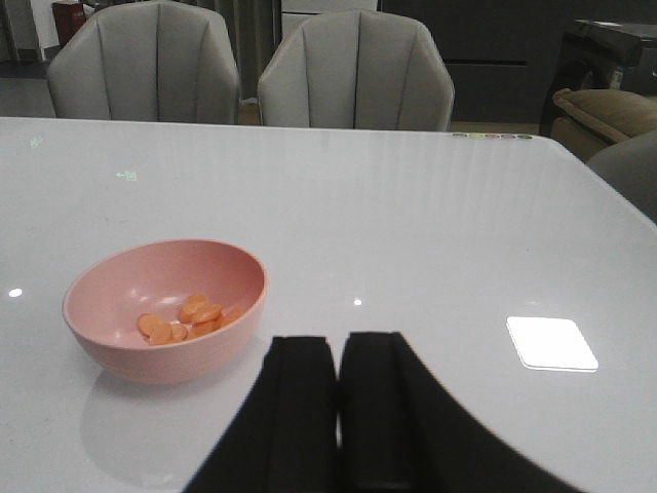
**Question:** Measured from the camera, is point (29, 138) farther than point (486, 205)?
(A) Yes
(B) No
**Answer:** A

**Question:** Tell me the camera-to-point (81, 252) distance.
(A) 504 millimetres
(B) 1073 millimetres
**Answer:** A

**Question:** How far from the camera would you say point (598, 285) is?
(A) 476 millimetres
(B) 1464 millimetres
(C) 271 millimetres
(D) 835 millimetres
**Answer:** A

